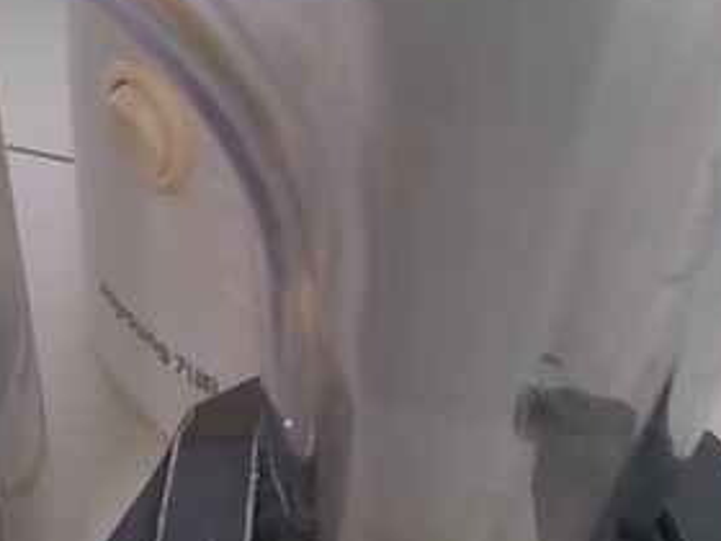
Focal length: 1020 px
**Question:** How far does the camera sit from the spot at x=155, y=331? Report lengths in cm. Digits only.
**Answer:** 16.1

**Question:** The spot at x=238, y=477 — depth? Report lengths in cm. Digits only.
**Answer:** 7.1

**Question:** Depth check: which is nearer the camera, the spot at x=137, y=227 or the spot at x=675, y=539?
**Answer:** spot at x=675, y=539

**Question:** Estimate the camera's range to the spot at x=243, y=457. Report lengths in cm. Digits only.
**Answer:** 7.3

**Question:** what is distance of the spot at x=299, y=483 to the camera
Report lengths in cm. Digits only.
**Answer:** 7.2

